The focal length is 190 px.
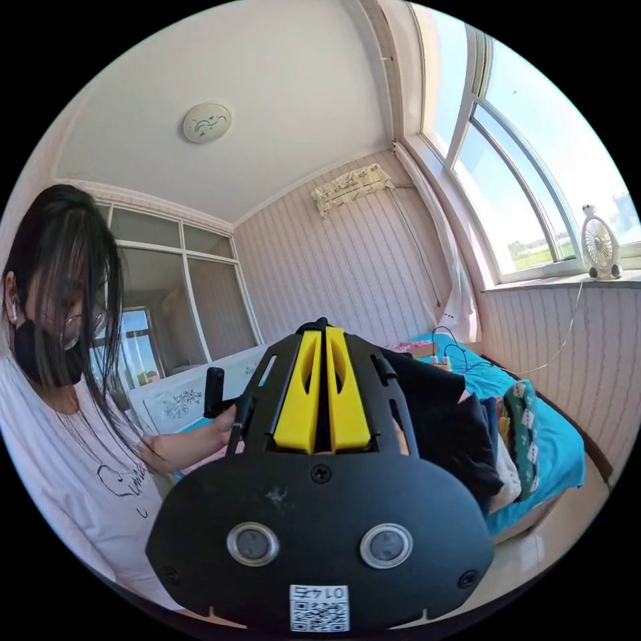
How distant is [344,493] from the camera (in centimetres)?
4.0

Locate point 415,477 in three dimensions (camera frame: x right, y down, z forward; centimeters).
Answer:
(2.7, 4.3, 4.1)

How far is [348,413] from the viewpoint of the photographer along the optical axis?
0.07 meters

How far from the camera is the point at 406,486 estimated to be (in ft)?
0.13

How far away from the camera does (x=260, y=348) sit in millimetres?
2743

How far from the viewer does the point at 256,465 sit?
1.82 inches

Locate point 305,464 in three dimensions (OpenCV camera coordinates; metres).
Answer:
(-0.005, 0.040, 0.047)

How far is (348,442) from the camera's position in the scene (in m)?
0.06

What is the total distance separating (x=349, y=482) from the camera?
0.139 feet

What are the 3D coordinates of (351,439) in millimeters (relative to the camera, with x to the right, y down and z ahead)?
(10, 39, 60)

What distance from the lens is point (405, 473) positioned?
0.04m

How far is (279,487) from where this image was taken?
0.04 metres
